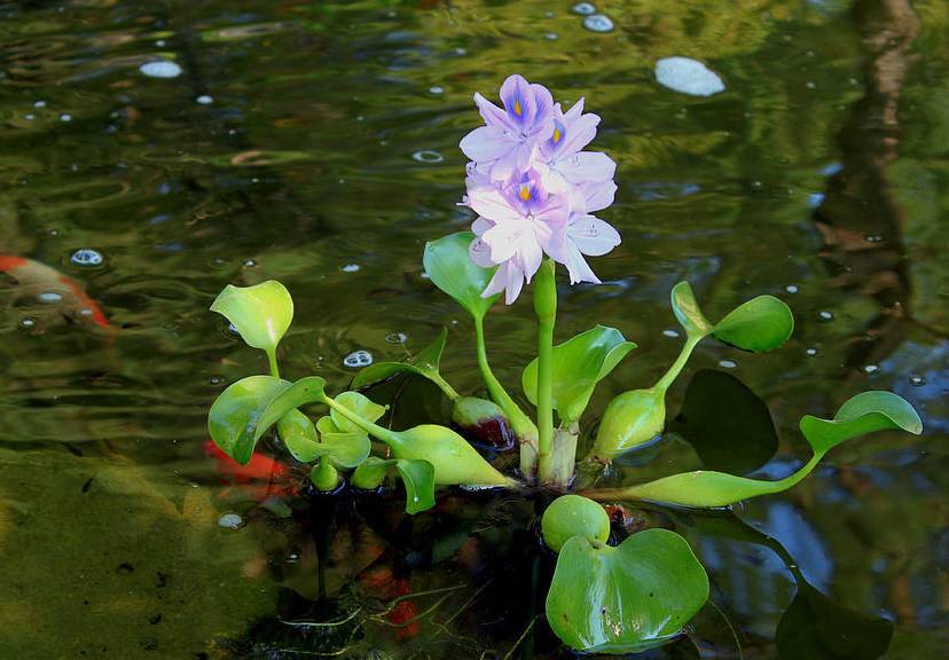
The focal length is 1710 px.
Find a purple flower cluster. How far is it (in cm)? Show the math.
Location: (536, 188)
Edge pixels: (516, 298), (523, 78)
Size in the image = sqrt((523 - 516)^2 + (298 - 78)^2) = 220 px
Actual size ≈ 11.5 cm
Distance from the camera = focal length * actual size / size in the image = 1710 * 11.5 / 220 = 89.4 cm
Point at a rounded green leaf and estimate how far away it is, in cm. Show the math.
Location: (625, 592)
Edge pixels: (547, 611), (705, 573)
Size in the image = sqrt((705 - 547)^2 + (611 - 573)^2) = 163 px
Actual size ≈ 8.7 cm
Distance from the camera = focal length * actual size / size in the image = 1710 * 8.7 / 163 = 91.3 cm
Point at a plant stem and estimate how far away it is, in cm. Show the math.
Location: (546, 362)
Edge pixels: (546, 479), (548, 259)
Size in the image = sqrt((548 - 546)^2 + (479 - 259)^2) = 220 px
Actual size ≈ 12.5 cm
Distance from the camera = focal length * actual size / size in the image = 1710 * 12.5 / 220 = 97.2 cm
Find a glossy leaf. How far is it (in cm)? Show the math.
Location: (815, 433)
Edge pixels: (586, 495), (911, 406)
Size in the image = sqrt((911 - 586)^2 + (495 - 406)^2) = 337 px
Actual size ≈ 19.5 cm
Distance from the camera = focal length * actual size / size in the image = 1710 * 19.5 / 337 = 98.9 cm
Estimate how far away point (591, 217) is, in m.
0.93
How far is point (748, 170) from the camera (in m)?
1.47
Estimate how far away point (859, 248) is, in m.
1.34
